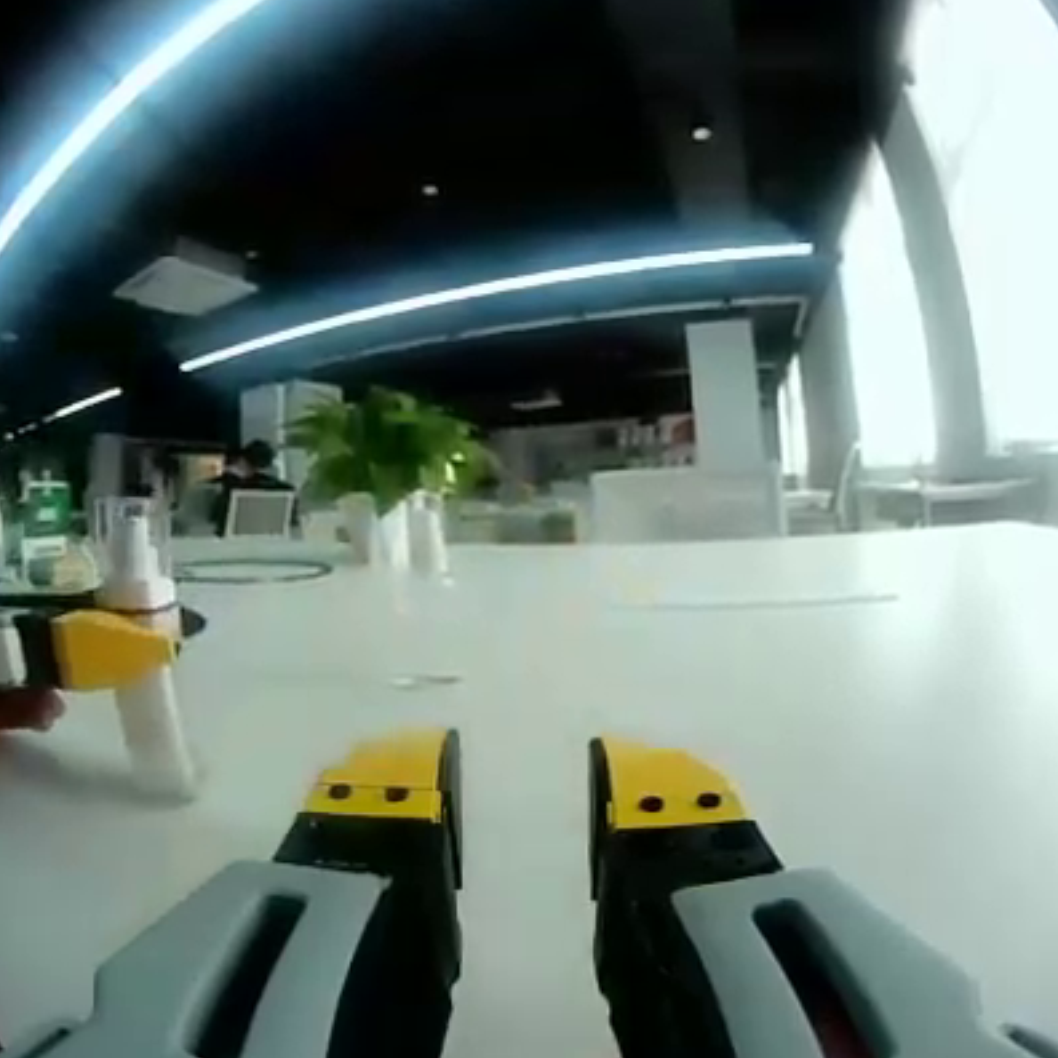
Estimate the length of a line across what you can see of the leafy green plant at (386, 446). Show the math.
True size ≈ 27.3 cm
Endpoints: (314, 469), (465, 423)
Size in pixels = √((465 − 314)² + (469 − 423)²) = 158 px
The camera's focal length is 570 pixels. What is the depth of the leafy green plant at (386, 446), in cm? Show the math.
Distance from the camera = focal length × true size / size in pixels = 570 × 27.3 / 158 = 98.5 cm
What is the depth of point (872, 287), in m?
2.967
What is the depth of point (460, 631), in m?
0.484
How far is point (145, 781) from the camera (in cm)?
16.6
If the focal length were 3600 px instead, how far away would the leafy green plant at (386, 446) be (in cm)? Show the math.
Distance from the camera = focal length × true size / size in pixels = 3600 × 27.3 / 158 = 622.0 cm
